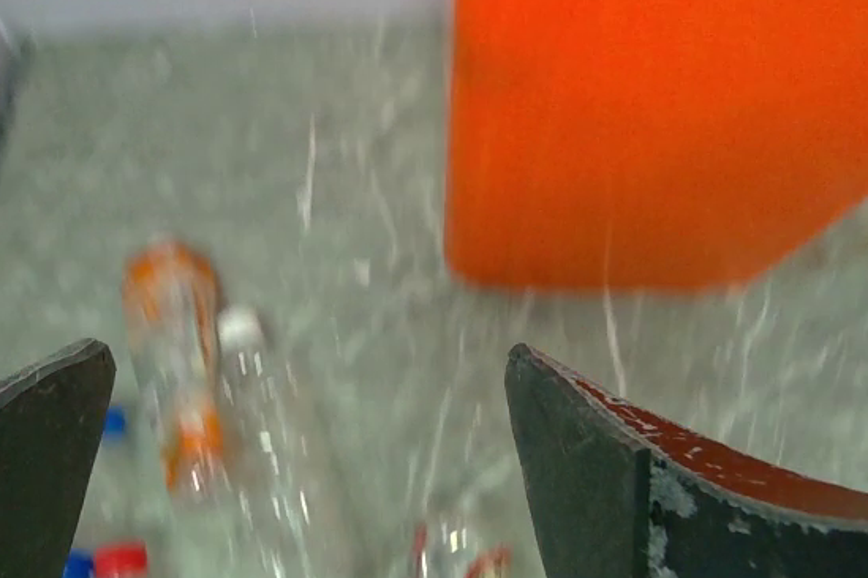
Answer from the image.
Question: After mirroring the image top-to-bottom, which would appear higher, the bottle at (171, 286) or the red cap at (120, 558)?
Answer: the red cap

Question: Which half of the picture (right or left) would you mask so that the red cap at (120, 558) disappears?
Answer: left

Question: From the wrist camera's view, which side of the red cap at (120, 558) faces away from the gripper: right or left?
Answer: left

